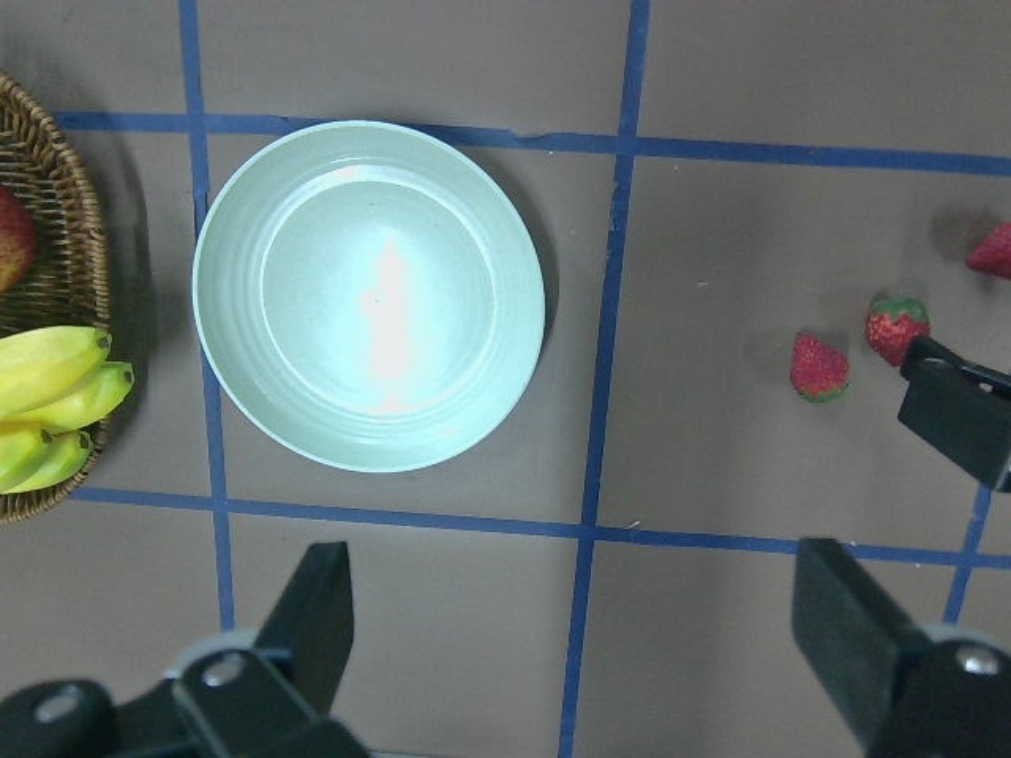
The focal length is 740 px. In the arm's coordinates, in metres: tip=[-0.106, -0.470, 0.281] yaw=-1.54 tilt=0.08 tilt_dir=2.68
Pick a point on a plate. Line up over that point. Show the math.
Plate: pixel (370, 288)
Going straight down, the gripper lands at: (565, 312)
Error right in the picture ≈ -0.113 m
Error up in the picture ≈ 0.016 m
Picture right, in the arm's axes = (cos(yaw), sin(yaw)) = (cos(-1.54), sin(-1.54)) = (0.031, -1.000)
Picture up, in the arm's axes = (-sin(yaw), cos(yaw)) = (1.000, 0.031)
Move = error right × picture right + error up × picture up = -0.113 × (0.031, -1.000) + 0.016 × (1.000, 0.031) = (0.012, 0.113) m
Goal = tip + move = (-0.106, -0.470) + (0.012, 0.113) = (-0.094, -0.357) m
Length of the move = √(0.012² + 0.113²) = 0.114 m
Already lined up (within 0.02 m)? 0.114 ≥ 0.02, so no
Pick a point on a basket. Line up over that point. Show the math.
Basket: pixel (65, 288)
Going straight down, the gripper lands at: (565, 312)
Error right in the picture ≈ -0.293 m
Error up in the picture ≈ 0.019 m
Picture right, in the arm's axes = (cos(yaw), sin(yaw)) = (cos(-1.54), sin(-1.54)) = (0.031, -1.000)
Picture up, in the arm's axes = (-sin(yaw), cos(yaw)) = (1.000, 0.031)
Move = error right × picture right + error up × picture up = -0.293 × (0.031, -1.000) + 0.019 × (1.000, 0.031) = (0.010, 0.294) m
Goal = tip + move = (-0.106, -0.470) + (0.010, 0.294) = (-0.096, -0.176) m
Length of the move = √(0.010² + 0.294²) = 0.294 m
Already lined up (within 0.02 m)? 0.294 ≥ 0.02, so no
